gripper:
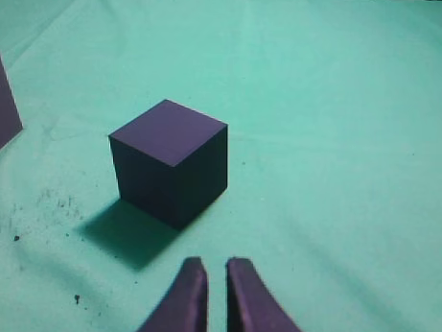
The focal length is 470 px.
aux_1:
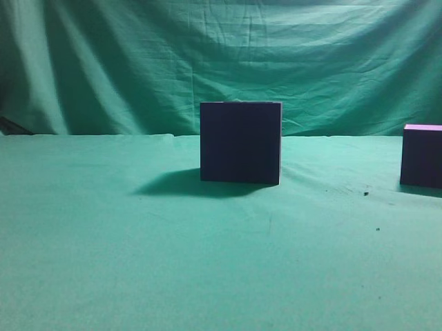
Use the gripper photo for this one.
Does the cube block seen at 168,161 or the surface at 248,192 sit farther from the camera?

the surface at 248,192

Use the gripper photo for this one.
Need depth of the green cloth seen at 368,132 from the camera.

37.9 centimetres

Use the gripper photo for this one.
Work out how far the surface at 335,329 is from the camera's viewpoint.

24.3 centimetres

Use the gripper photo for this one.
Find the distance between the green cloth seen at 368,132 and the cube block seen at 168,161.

18.6 centimetres

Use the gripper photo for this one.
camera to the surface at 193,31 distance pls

53.4 centimetres

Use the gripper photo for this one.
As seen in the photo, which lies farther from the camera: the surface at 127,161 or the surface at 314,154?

the surface at 314,154

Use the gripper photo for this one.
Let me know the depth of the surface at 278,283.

26.5 centimetres

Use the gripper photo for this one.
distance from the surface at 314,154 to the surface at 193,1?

34.2 centimetres

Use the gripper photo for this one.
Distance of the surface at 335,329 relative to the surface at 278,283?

3.8 centimetres

